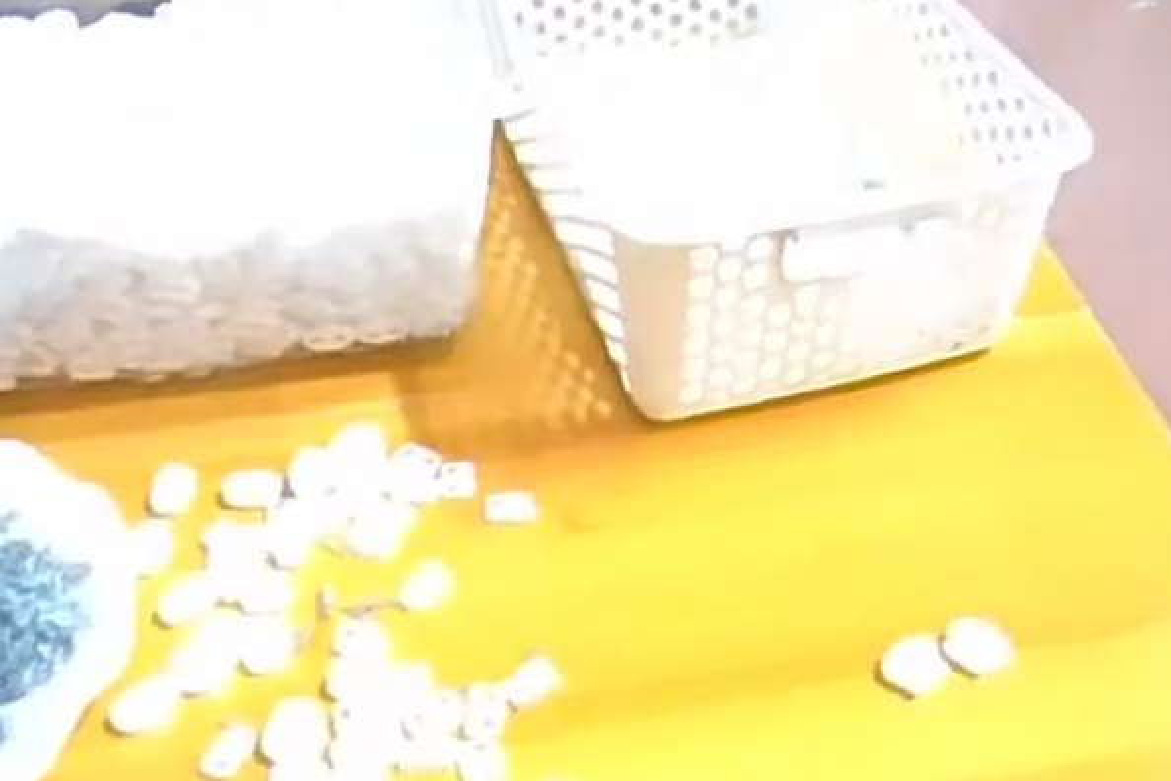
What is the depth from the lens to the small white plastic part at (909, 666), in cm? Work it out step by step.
Edge pixels: (875, 669), (951, 669)
Physical size across the line of sight: about 2.7 cm
Size in pixels = 951 - 875 = 76 px
Focal length: about 1470 px
Distance = focal length * physical size / size in pixels = 1470 * 2.7 / 76 = 52.2 cm
